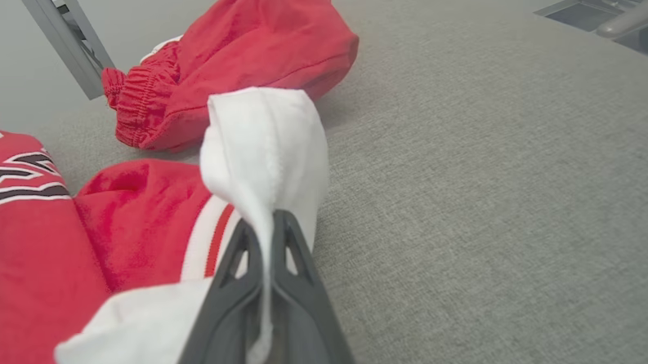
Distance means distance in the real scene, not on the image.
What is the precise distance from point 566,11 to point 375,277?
3.258ft

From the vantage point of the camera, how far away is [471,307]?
0.490 feet

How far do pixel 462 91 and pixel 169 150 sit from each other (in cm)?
17.1

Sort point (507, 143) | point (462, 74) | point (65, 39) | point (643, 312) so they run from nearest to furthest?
point (643, 312) → point (507, 143) → point (462, 74) → point (65, 39)

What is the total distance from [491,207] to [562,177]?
0.104ft

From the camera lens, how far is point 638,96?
19.9cm

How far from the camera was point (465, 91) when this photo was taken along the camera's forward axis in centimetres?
22.7

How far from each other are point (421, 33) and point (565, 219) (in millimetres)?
170

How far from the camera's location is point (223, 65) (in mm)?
222

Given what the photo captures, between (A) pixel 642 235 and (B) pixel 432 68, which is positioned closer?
(A) pixel 642 235

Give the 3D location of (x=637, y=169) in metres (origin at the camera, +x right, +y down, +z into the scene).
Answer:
(0.121, -0.005, 0.173)

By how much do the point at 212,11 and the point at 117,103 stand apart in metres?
0.090

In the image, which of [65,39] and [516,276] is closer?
[516,276]

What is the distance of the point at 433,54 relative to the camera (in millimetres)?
262

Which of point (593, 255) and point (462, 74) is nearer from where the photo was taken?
point (593, 255)

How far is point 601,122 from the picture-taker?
0.192 m

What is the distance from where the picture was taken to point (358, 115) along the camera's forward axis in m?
0.231

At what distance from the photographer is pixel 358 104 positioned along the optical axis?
239 mm

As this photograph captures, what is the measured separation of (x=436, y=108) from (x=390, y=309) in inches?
4.47

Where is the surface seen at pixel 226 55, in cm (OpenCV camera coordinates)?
(-5.6, -7.3, 22.5)

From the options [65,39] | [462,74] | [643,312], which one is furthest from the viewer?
[65,39]

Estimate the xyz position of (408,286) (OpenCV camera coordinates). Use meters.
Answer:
(0.030, 0.038, 0.158)

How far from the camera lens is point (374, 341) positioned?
0.148 meters
